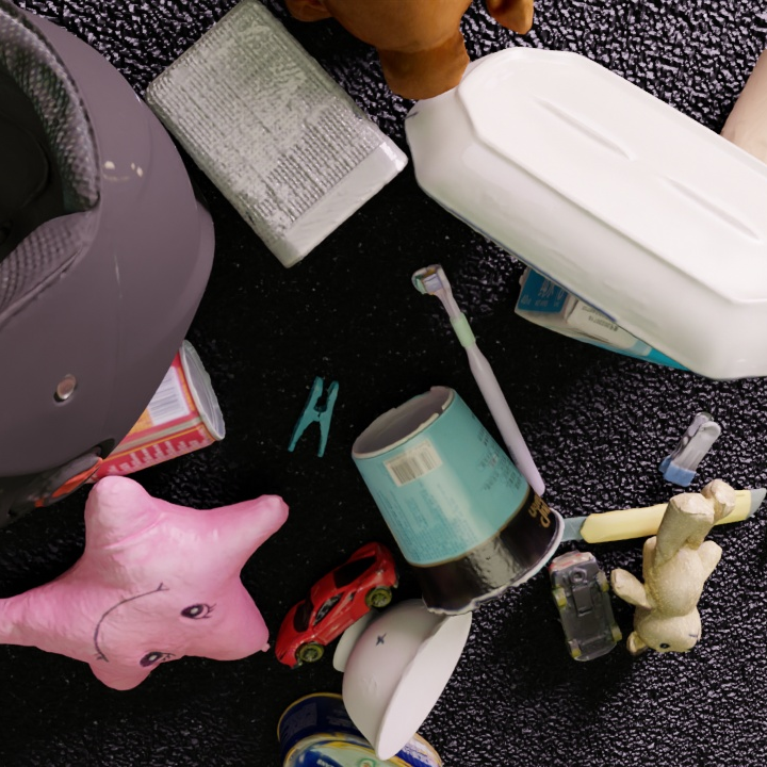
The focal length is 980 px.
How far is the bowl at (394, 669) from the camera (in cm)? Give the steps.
Edges: (459, 614), (382, 759)
True size ≈ 11.5 cm
Size in the image = √((459 - 382)² + (759 - 614)²) = 164 px
Distance from the camera = focal length × true size / size in the image = 980 × 11.5 / 164 = 68.7 cm
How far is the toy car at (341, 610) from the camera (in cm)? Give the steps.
Edges: (274, 655), (393, 558)
True size ≈ 10.6 cm
Size in the image = √((393 - 274)² + (655 - 558)²) = 154 px
Distance from the camera = focal length × true size / size in the image = 980 × 10.6 / 154 = 67.5 cm
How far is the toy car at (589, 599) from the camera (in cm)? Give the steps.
Edges: (569, 551), (601, 656)
True size ≈ 8.3 cm
Size in the image = √((601 - 569)² + (656 - 551)²) = 110 px
Distance from the camera = focal length × true size / size in the image = 980 × 8.3 / 110 = 73.9 cm
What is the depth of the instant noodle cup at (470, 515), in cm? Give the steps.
Edges: (412, 397), (517, 586)
True size ≈ 14.2 cm
Size in the image = √((517 - 412)² + (586 - 397)²) = 216 px
Distance from the camera = focal length × true size / size in the image = 980 × 14.2 / 216 = 64.4 cm
